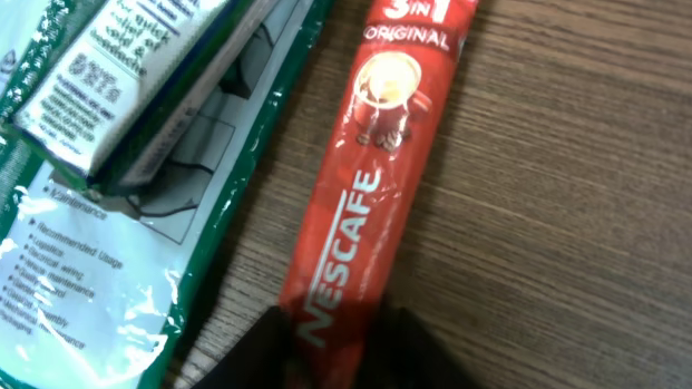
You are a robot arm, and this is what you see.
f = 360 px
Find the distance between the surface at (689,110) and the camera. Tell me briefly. The camera is 0.095 metres from the surface at (689,110).
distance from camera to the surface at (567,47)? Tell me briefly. Close to 0.103 metres.
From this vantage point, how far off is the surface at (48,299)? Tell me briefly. 0.109 metres or so.
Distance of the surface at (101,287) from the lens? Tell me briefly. Roughly 0.108 metres.
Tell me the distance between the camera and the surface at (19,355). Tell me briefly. About 0.109 metres from the camera.
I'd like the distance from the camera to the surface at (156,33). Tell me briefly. Estimated at 0.081 metres.
